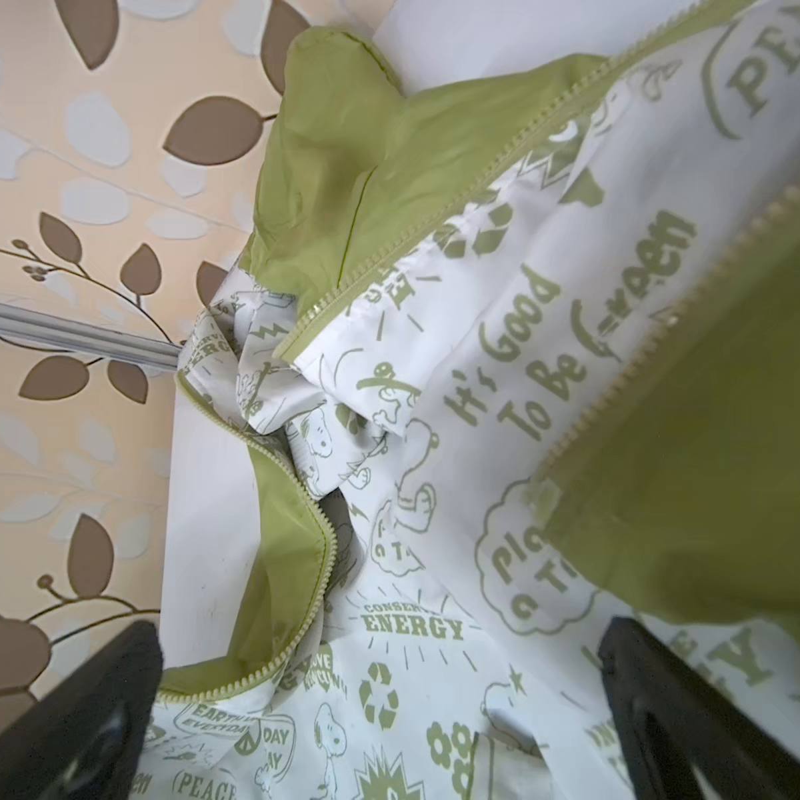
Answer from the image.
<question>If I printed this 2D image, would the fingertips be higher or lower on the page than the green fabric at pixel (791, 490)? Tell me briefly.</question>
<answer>The fingertips are lower in the 2D image.</answer>
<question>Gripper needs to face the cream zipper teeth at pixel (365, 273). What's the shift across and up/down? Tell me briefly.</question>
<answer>Slide 5 mm left and 45 mm up.</answer>
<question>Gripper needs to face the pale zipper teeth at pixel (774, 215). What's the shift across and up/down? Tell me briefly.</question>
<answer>Slide 81 mm right and 76 mm up.</answer>
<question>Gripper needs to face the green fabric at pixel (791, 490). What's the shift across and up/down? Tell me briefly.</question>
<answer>Slide 86 mm right and 28 mm up.</answer>
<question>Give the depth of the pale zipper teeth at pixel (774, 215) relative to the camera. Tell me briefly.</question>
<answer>Approximately 91 mm.</answer>
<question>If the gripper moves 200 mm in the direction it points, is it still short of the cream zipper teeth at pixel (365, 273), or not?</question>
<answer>no</answer>
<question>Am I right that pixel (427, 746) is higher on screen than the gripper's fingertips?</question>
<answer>No.</answer>
